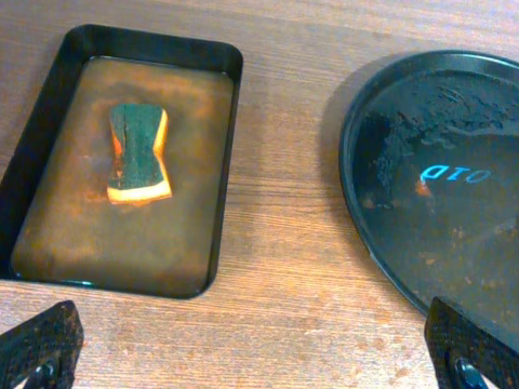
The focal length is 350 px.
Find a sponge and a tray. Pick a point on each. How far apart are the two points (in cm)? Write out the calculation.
Sponge: pixel (138, 178), depth ≈ 31.0 cm
Tray: pixel (13, 255), depth ≈ 29.9 cm
Gap in the image plane ≈ 12.4 cm
Depth gap = 31.0 - 29.9 = 1.1 cm
Distance = sqrt(gap in the image plane^2 + depth gap^2) = sqrt(12.4^2 + 1.1^2) = 12.4 cm
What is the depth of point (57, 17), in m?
0.42
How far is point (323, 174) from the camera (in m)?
0.37
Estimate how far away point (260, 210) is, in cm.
34.6
